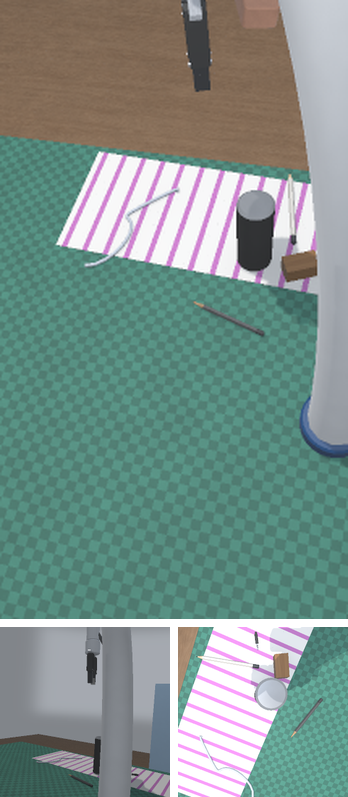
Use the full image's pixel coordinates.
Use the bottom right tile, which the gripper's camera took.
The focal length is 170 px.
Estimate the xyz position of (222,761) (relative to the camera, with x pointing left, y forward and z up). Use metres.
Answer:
(0.103, 0.412, -0.127)

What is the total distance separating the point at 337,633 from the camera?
0.403 m

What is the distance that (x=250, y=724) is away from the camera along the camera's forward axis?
16.07 inches

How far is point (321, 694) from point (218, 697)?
0.248 metres

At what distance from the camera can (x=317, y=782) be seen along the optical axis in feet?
1.421

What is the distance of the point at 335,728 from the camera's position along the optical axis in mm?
423

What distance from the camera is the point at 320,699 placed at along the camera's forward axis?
0.407 metres

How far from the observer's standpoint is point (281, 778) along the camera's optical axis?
1.398 feet

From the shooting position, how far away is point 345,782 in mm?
438

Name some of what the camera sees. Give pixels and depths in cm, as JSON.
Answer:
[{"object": "pencil", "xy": [229, 661], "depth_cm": 38.4}, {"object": "can", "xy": [271, 693], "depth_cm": 27.1}, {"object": "block", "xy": [281, 666], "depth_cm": 37.4}, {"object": "plug", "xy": [256, 639], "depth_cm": 38.5}]

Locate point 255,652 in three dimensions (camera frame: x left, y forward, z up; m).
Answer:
(0.018, 0.394, 0.136)

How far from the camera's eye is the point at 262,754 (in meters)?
0.418
